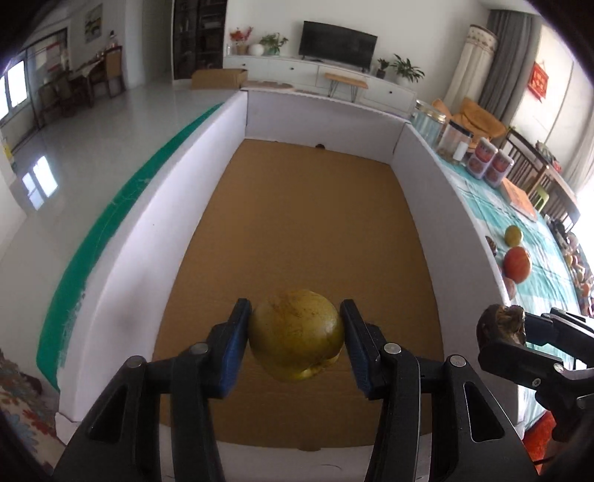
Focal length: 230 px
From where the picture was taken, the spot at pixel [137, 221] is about 12.4 centimeters away.
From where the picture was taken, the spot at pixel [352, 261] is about 24.0 centimeters away.
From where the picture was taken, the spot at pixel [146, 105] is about 182.5 centimeters away.
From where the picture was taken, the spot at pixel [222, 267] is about 21.3 centimeters away.
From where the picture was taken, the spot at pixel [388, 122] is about 32.4 centimeters away.
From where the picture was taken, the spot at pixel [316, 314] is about 9.1 centimeters away.
